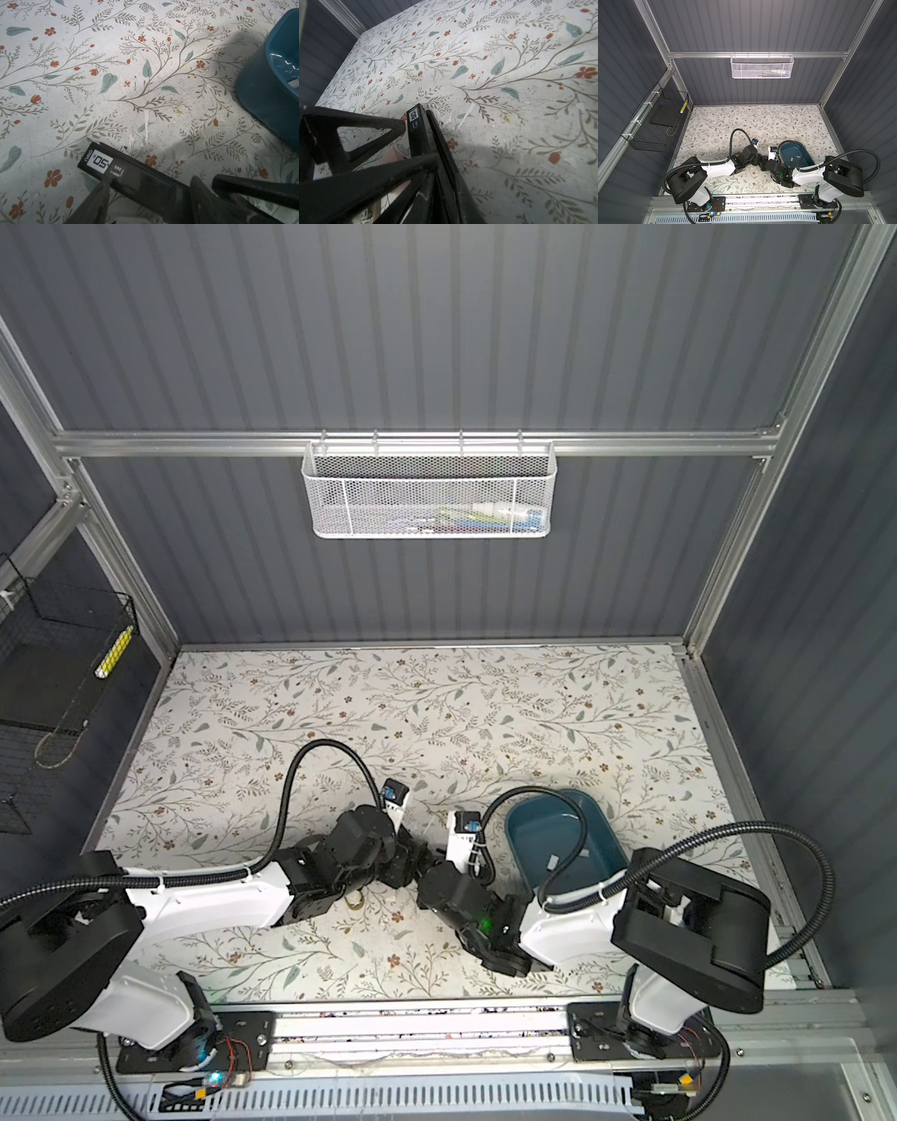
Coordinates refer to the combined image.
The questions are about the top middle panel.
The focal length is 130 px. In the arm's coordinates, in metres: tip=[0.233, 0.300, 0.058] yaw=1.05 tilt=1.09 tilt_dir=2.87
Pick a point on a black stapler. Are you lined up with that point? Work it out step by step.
Black stapler: pixel (416, 135)
Spot straight below the gripper: (443, 180)
Gap right in the image ≈ -0.039 m
Gap up in the image ≈ 0.044 m
Image right, in the arm's axes = (cos(yaw), sin(yaw)) = (cos(1.05), sin(1.05)) = (0.498, 0.867)
Image up, in the arm's axes = (-sin(yaw), cos(yaw)) = (-0.867, 0.498)
Move = gap right × image right + gap up × image up = -0.039 × (0.498, 0.867) + 0.044 × (-0.867, 0.498) = (-0.058, -0.012) m
Goal = tip + move = (0.233, 0.300) + (-0.058, -0.012) = (0.175, 0.288) m
Distance to move = √((-0.058)² + (-0.012)²) = 0.059 m
Lined up (within 0.02 m)? 0.059 ≥ 0.02, so no
